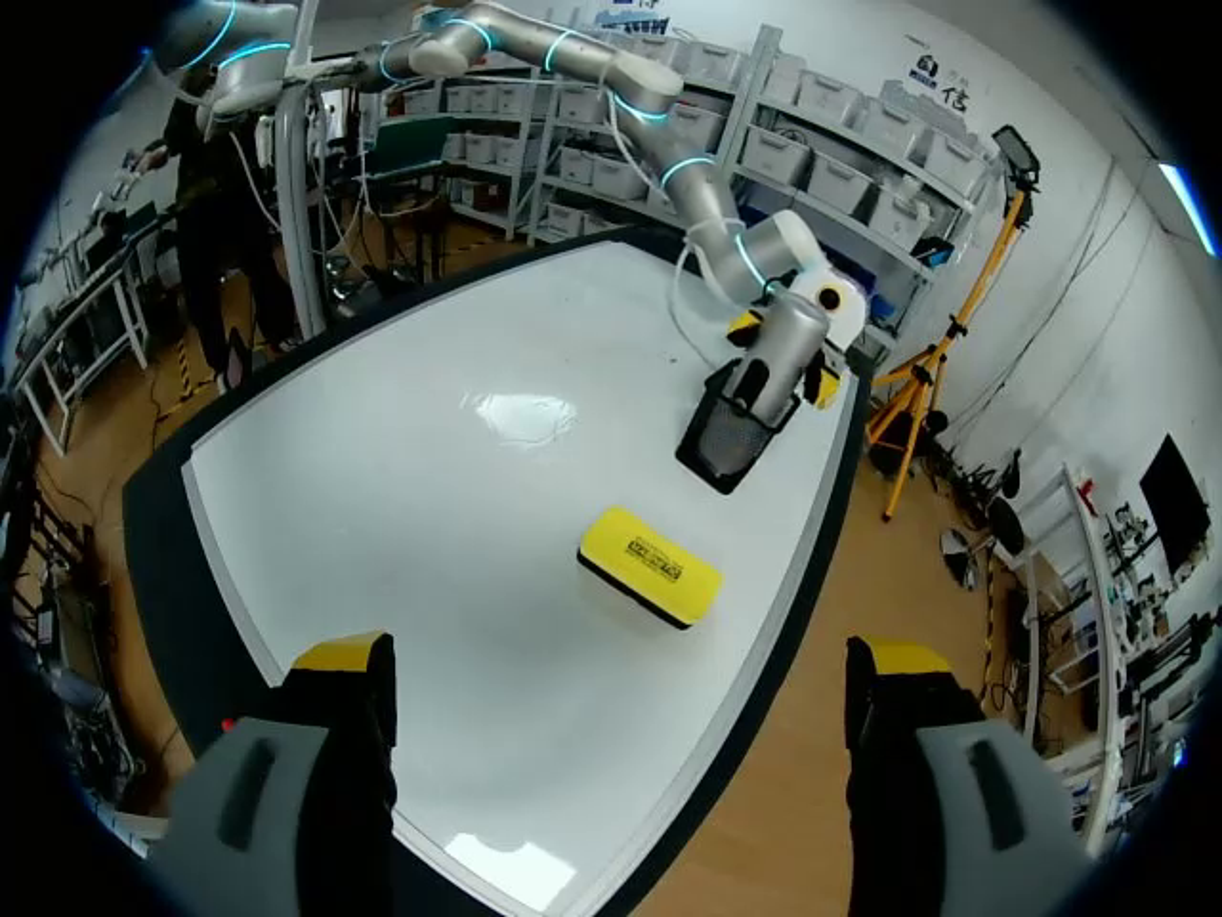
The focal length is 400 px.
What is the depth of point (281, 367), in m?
0.369
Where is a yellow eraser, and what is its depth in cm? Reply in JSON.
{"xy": [621, 549], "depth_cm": 30.0}
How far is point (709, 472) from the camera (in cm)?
38.9
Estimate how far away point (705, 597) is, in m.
0.288
